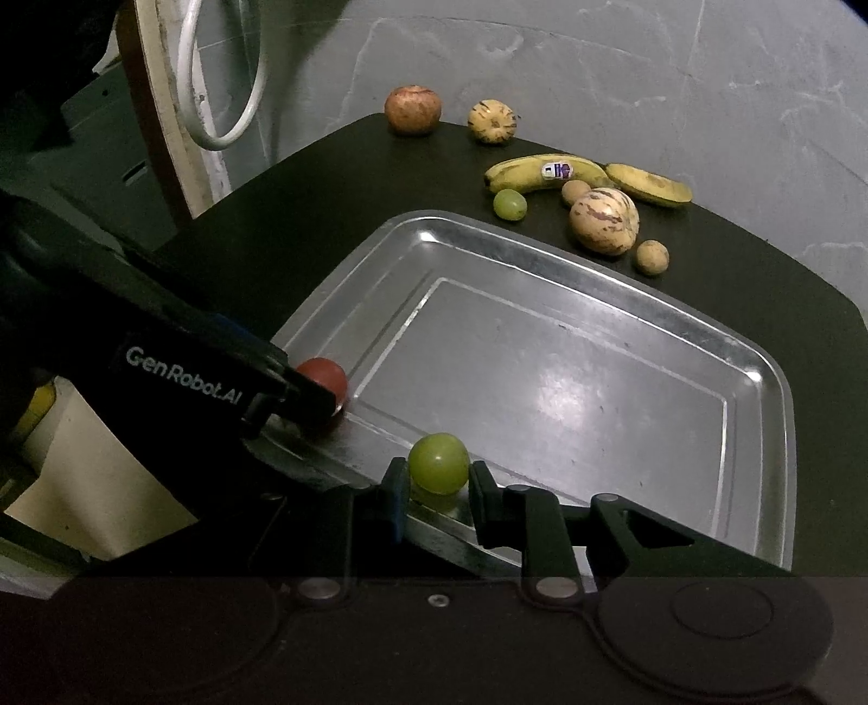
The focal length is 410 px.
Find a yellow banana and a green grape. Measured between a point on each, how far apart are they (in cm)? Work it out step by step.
Yellow banana: at (535, 172), depth: about 31.8 cm
Green grape: at (510, 206), depth: about 29.7 cm
Offset across the image: about 5.1 cm
Depth offset = 31.8 - 29.7 = 2.1 cm
Straight-line distance = sqrt(offset across the image^2 + depth offset^2) = sqrt(5.1^2 + 2.1^2) = 5.5 cm
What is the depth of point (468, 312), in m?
0.25
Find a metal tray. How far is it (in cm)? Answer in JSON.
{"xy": [580, 380], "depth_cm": 22.9}
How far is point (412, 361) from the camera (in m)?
0.23
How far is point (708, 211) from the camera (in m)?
0.37
